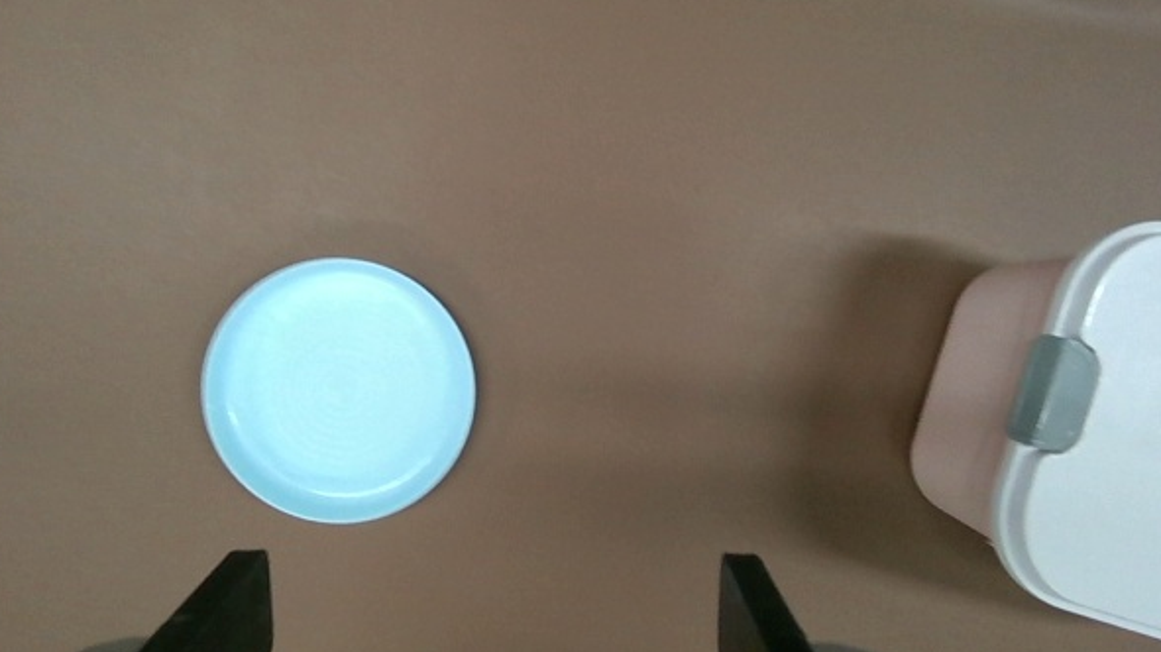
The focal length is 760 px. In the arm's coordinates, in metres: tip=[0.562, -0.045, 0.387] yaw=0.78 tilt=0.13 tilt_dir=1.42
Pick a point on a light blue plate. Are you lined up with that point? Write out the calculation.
Light blue plate: pixel (336, 387)
Where the gripper would land: (474, 391)
Error right in the picture ≈ -0.098 m
Error up in the picture ≈ 0.005 m
Picture right, in the arm's axes = (cos(yaw), sin(yaw)) = (cos(0.78), sin(0.78)) = (0.711, 0.703)
Picture up, in the arm's axes = (-sin(yaw), cos(yaw)) = (-0.703, 0.711)
Move = error right × picture right + error up × picture up = -0.098 × (0.711, 0.703) + 0.005 × (-0.703, 0.711) = (-0.073, -0.065) m
Target = tip + move = (0.562, -0.045) + (-0.073, -0.065) = (0.489, -0.110) m
Length of the move = √((-0.073)² + (-0.065)²) = 0.098 m
Lined up (within 0.02 m)? 0.098 ≥ 0.02, so no
